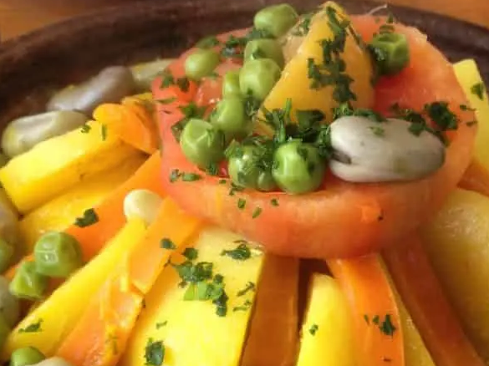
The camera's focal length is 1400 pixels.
Input: Under 500mm from the camera, the tomato slice seen at (x=337, y=198)?
Output: yes
Input: What's the distance to the vegetable tagine seen at (x=286, y=301) from the camera position?
Output: It's about 319mm away.
Input: Distance from camera: which is greater, point (x=200, y=22) or point (x=64, y=249)?
Output: Point (x=200, y=22) is the farther one.
Input: Less than 200mm between the lens and point (x=0, y=265)?
Output: no
